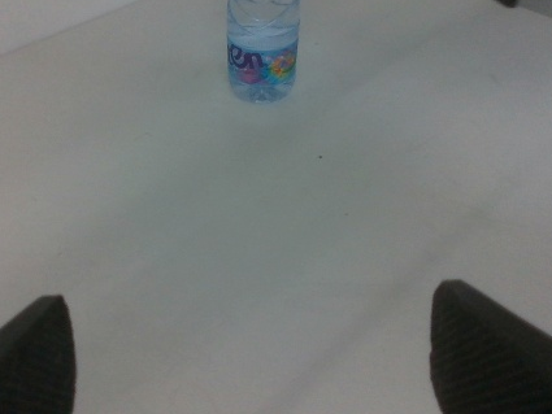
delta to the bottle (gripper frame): 2 cm right, then 1 cm up, then 42 cm forward
